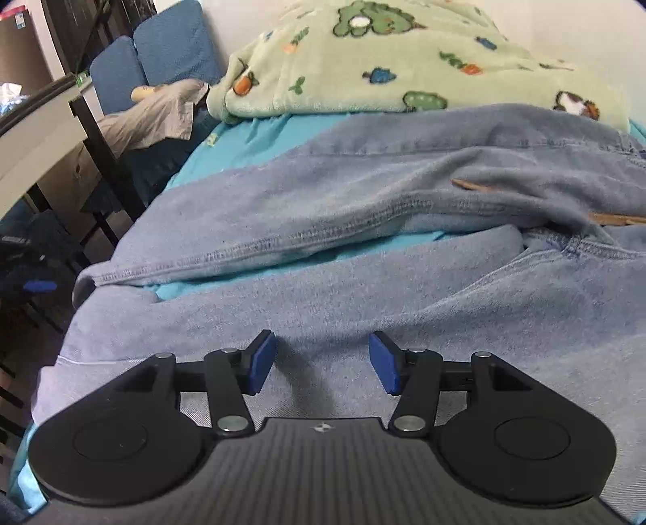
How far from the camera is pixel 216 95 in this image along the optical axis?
21.89 inches

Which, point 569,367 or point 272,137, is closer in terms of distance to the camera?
point 569,367

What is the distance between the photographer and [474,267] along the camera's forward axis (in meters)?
0.188

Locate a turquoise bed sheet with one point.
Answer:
[250,141]

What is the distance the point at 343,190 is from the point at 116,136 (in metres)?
0.882

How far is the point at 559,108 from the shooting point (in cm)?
31.1

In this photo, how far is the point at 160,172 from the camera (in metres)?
0.892

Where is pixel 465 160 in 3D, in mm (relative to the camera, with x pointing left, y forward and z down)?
(-144, 270, -104)

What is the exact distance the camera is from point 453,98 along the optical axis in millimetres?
389

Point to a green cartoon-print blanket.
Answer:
(384, 61)

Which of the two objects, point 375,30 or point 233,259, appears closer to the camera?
point 233,259

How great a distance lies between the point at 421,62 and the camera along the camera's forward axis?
1.391 feet

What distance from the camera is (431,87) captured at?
1.332 ft

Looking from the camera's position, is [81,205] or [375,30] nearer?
[375,30]

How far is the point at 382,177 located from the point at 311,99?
0.304 metres

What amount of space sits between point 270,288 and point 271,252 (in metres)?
0.038

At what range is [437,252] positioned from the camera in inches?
7.98

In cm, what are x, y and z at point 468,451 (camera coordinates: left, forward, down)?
(-2.8, 4.5, 3.6)
